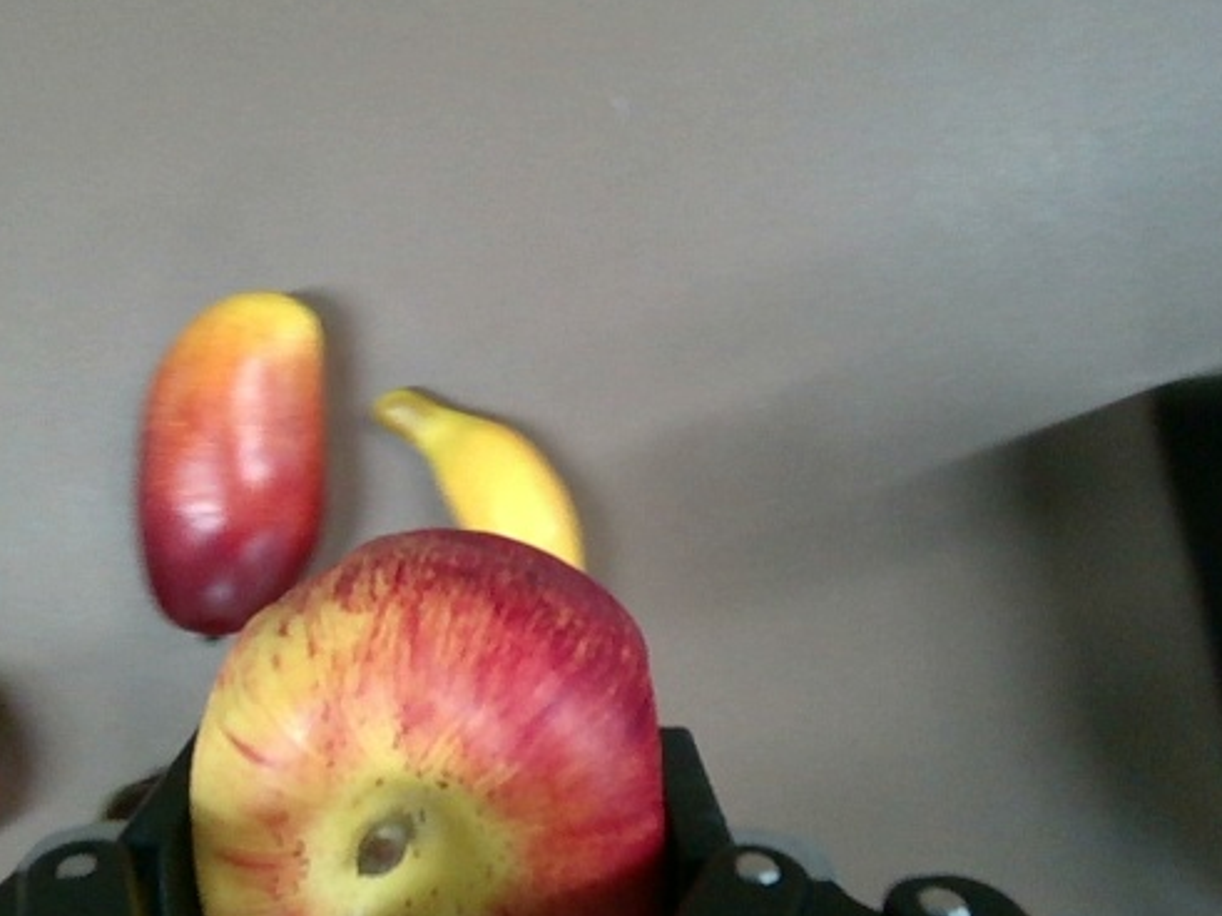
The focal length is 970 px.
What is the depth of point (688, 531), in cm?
36.2
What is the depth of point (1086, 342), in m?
0.351
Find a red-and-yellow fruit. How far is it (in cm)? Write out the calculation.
Location: (232, 424)
Opposite edges: (231, 297), (231, 630)
Size in the image = 630 - 297 = 333 px
True size ≈ 11.4 cm
Distance = focal length * true size / size in the image = 970 * 11.4 / 333 = 33.2 cm
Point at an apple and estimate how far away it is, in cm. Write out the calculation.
Location: (431, 830)
Opposite edges: (192, 776), (660, 776)
Size in the image = 660 - 192 = 468 px
True size ≈ 6.1 cm
Distance = focal length * true size / size in the image = 970 * 6.1 / 468 = 12.6 cm
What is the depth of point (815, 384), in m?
0.357
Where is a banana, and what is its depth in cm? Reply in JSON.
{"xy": [503, 489], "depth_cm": 33.3}
